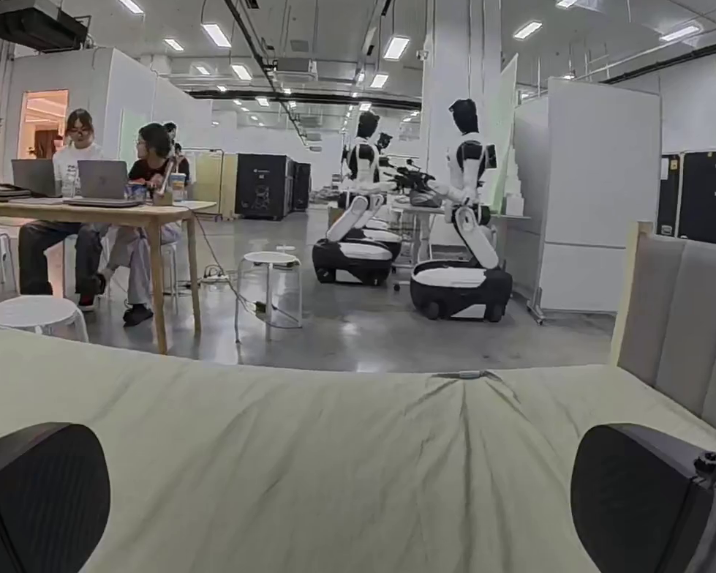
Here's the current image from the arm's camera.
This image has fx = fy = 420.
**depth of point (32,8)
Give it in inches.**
147

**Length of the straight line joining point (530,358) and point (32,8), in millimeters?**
7190

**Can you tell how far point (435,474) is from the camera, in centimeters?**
59

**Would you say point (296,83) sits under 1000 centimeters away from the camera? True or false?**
true

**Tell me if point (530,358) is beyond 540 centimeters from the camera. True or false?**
false

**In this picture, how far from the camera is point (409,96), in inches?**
294

